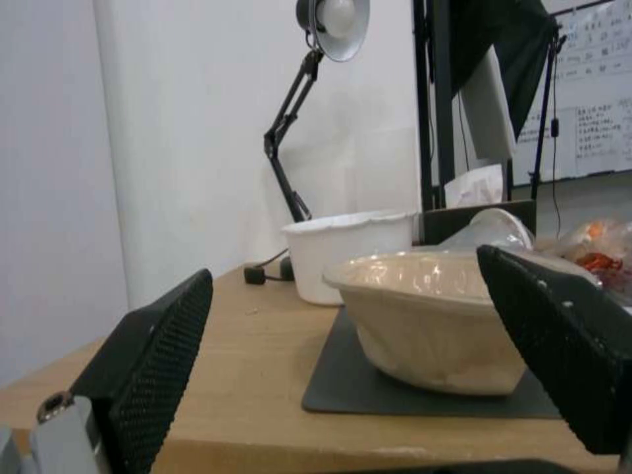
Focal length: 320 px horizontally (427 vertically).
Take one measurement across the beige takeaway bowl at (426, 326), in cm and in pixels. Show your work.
True size ≈ 13.9 cm
Opposite edges: (393, 254), (456, 393)
Size in the image = √((456 − 393)² + (393 − 254)²) = 153 px
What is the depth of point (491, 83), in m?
1.17
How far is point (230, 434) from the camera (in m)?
0.23
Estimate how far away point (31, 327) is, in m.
0.70
